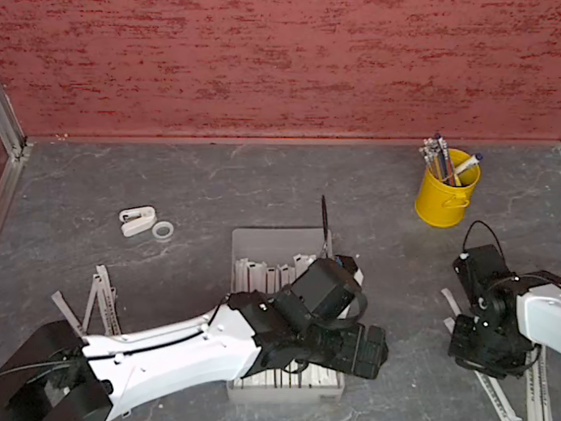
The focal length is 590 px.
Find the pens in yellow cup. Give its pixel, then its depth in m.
(434, 148), 0.978 m
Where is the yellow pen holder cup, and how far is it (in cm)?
(440, 204), 105.1 cm
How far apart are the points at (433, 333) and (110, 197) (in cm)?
64.5
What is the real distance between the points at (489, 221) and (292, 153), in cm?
40.9
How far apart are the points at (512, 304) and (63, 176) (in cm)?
87.2
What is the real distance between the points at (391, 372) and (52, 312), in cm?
56.4
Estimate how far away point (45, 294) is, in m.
0.998
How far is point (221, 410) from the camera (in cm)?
88.2
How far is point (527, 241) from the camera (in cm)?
108.5
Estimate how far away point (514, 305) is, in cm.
66.4
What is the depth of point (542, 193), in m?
1.156
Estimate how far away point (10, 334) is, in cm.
95.8
